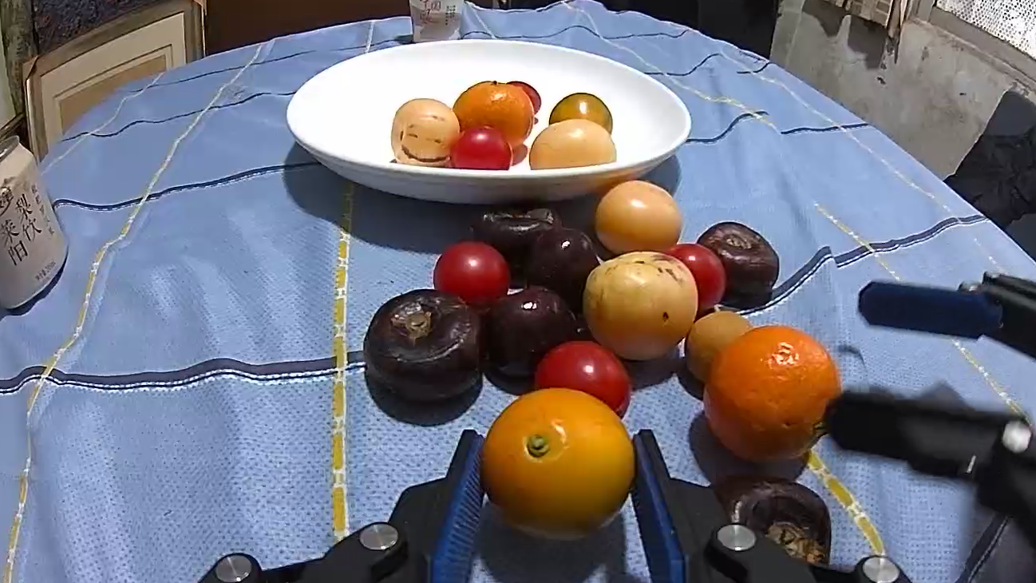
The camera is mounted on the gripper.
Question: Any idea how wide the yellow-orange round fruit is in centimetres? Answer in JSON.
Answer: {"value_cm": 3.4}

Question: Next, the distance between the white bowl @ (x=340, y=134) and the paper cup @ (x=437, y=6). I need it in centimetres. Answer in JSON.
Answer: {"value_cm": 29.3}

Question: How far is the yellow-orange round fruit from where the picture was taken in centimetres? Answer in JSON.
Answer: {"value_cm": 9.8}

